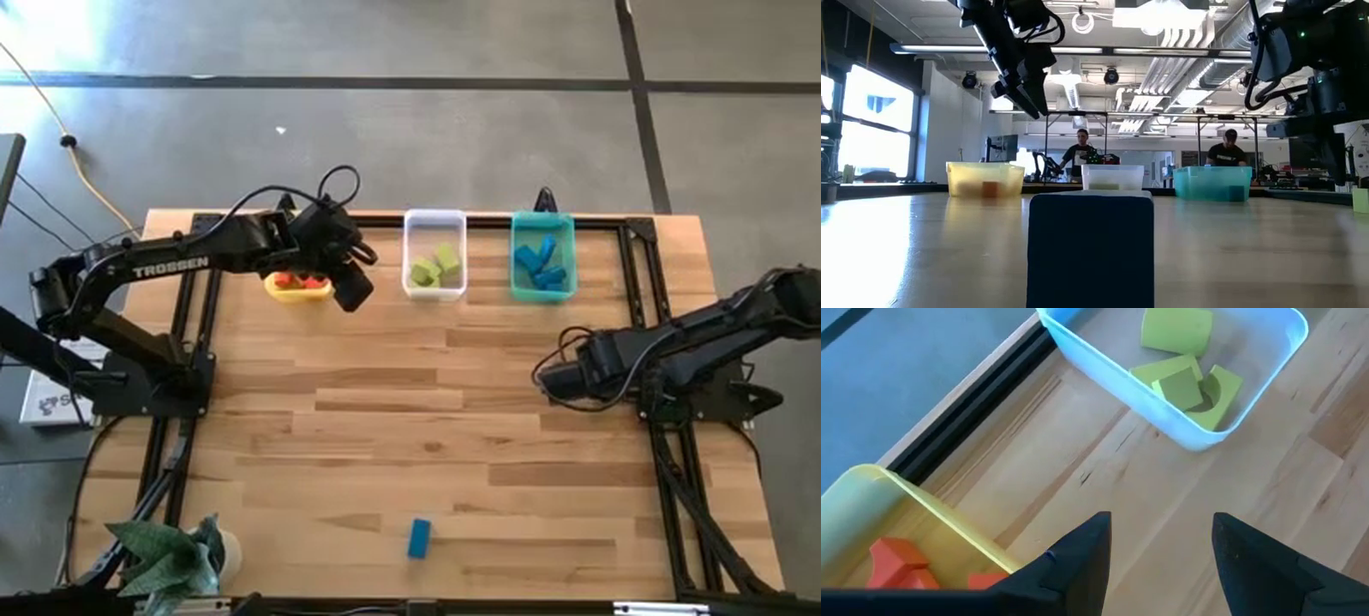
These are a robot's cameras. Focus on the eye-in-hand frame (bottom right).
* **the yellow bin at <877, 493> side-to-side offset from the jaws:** Left by 20.6cm.
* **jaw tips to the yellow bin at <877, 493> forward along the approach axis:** 12.2cm.
